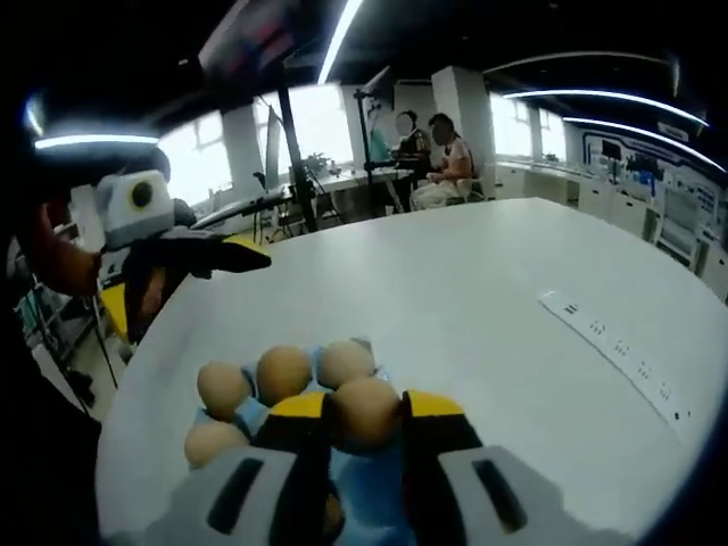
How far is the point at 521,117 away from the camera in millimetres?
3748

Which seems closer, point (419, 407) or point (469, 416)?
point (419, 407)

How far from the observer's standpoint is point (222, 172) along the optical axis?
3.311 meters

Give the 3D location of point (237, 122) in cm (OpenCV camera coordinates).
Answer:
(-226.9, -276.7, 302.4)

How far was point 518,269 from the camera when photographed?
292 mm

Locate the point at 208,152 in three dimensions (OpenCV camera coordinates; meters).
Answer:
(-2.796, -2.257, 3.076)

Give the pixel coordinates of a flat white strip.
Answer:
[614,347]

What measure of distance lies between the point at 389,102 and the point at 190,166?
3874 mm

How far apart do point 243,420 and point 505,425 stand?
172 millimetres

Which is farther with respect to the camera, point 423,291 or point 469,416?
point 423,291

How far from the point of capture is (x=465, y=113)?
2.904 m

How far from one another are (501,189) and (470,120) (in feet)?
4.796

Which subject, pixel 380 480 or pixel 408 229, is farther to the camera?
pixel 408 229

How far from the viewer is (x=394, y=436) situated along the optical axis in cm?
10.6

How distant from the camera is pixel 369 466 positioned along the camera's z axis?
0.096m

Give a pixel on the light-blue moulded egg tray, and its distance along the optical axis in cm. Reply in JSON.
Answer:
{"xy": [370, 478], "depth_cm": 9.0}

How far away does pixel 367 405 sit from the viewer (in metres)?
0.103

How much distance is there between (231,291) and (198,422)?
10.81 inches

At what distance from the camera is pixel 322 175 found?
2632 mm

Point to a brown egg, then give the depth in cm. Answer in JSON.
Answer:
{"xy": [364, 410], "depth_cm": 10.2}
